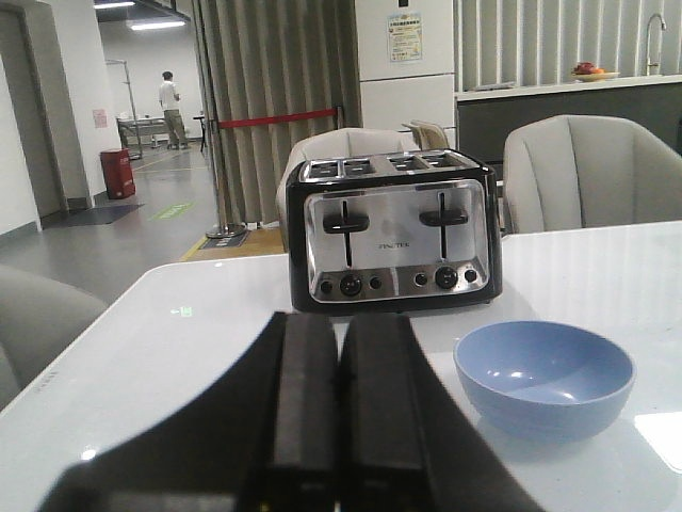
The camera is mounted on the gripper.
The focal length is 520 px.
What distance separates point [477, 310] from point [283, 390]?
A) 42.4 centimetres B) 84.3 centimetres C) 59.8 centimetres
C
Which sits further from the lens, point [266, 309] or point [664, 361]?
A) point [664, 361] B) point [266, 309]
B
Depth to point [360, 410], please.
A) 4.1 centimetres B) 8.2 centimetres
B
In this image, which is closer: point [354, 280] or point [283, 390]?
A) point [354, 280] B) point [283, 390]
B
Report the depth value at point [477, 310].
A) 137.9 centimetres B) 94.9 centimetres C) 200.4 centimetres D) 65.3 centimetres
D
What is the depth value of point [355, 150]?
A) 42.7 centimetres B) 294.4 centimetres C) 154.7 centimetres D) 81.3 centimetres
C
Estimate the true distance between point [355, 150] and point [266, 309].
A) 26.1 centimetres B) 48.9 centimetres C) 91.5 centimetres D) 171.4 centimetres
C
